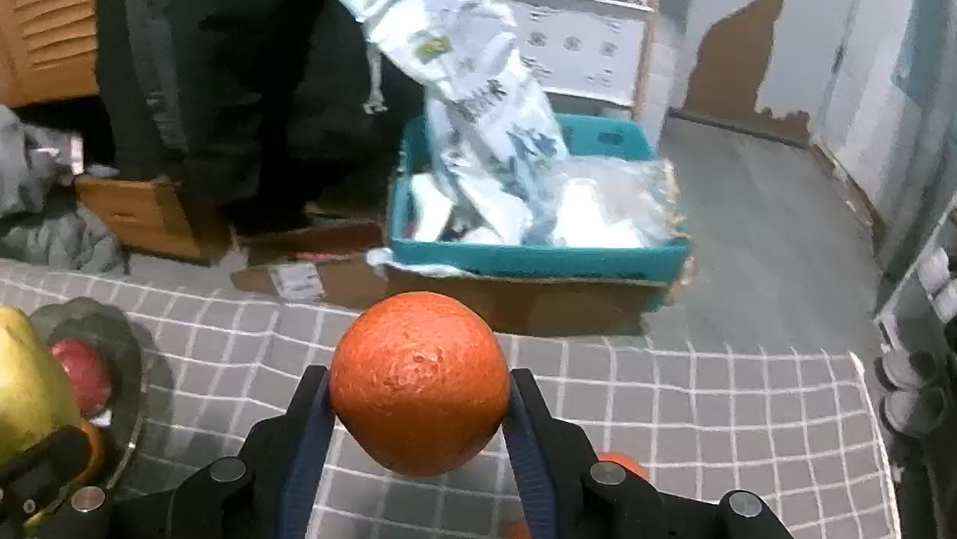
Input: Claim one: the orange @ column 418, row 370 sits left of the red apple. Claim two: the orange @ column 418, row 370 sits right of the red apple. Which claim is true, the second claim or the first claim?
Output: the second claim
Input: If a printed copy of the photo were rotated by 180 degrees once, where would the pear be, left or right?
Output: right
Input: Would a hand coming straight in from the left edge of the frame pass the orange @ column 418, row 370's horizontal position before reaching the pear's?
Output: no
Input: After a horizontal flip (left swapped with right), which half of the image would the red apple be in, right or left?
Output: right
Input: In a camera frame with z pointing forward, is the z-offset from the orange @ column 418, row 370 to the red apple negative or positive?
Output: positive
